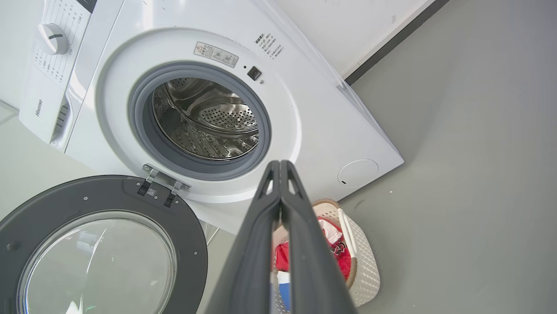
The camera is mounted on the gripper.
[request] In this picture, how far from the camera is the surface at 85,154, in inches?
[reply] about 22.4 inches
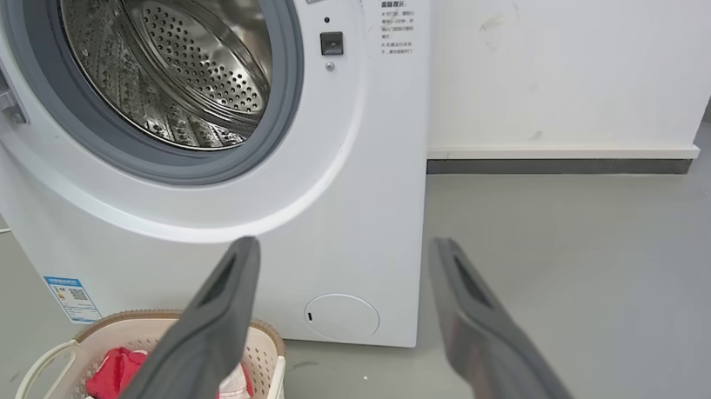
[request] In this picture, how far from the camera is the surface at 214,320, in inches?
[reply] about 3.2 inches
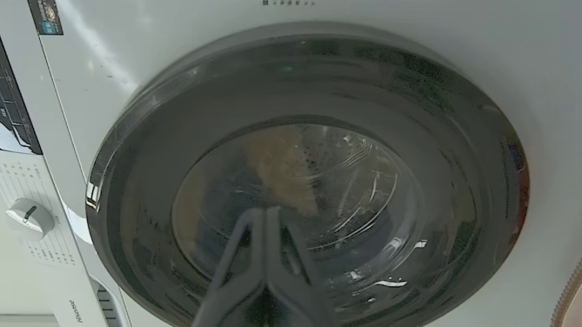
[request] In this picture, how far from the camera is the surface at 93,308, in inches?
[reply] about 24.9 inches
